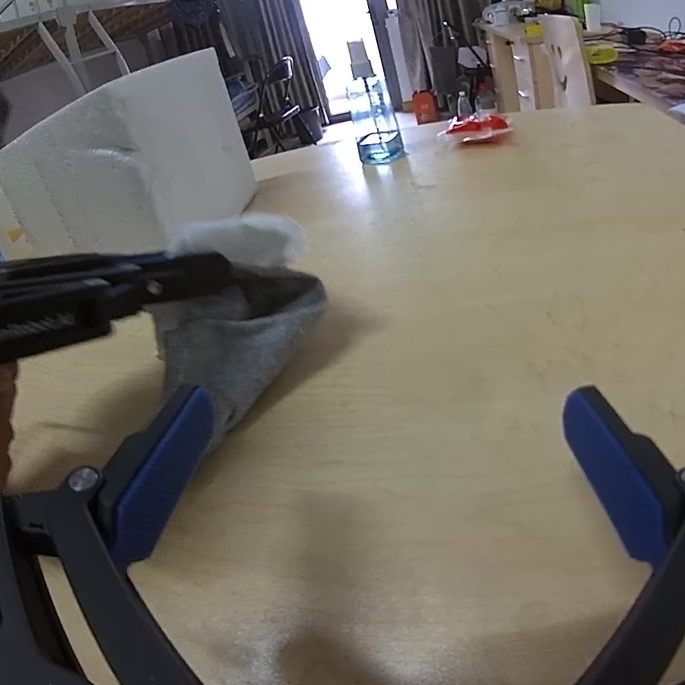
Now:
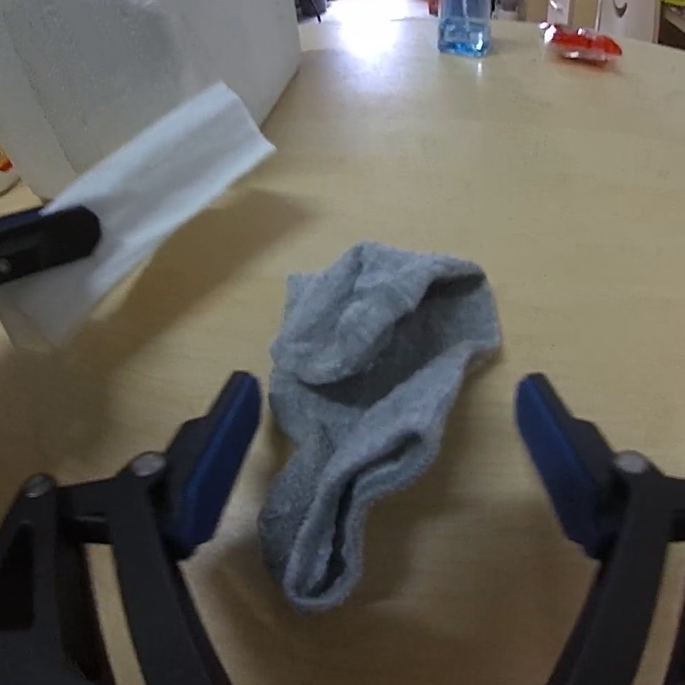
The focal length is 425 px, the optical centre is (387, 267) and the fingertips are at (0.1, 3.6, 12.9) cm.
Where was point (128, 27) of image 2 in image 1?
[117, 175]
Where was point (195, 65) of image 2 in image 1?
[163, 199]
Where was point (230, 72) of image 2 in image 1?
[192, 202]
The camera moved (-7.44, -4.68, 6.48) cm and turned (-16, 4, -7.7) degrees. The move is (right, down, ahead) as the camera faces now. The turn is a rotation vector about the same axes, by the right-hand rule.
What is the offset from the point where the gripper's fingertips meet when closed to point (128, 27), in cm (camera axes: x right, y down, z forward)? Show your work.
Match in image 1: (117, 175)
Lens distortion: too large to triangulate
Depth by eye ≈ 13.6 cm
Right of the camera ≈ -11.2 cm
Down from the camera ≈ -10.4 cm
Offset = (right, down, depth) - fingertips = (-11.2, -10.4, 13.6) - (0.1, 3.6, 12.9) = (-11.3, -14.0, 0.7) cm
Between the fingers? no
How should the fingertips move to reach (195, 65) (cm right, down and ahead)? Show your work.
Match in image 1: (163, 199)
Lens distortion: too large to triangulate
Depth by eye ≈ 16.5 cm
Right of the camera ≈ -8.9 cm
Down from the camera ≈ -9.3 cm
Offset = (right, down, depth) - fingertips = (-8.9, -9.3, 16.5) - (0.1, 3.6, 12.9) = (-9.0, -12.9, 3.6) cm
Between the fingers? no
